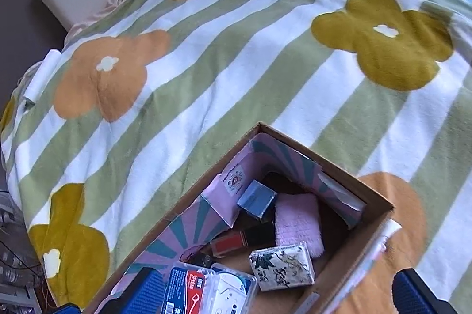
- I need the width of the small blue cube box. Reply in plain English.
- The small blue cube box: about 3.5 centimeters.
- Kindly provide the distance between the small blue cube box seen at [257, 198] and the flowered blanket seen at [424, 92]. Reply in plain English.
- I get 29.0 centimeters.
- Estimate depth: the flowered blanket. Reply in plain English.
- Roughly 34.0 centimeters.
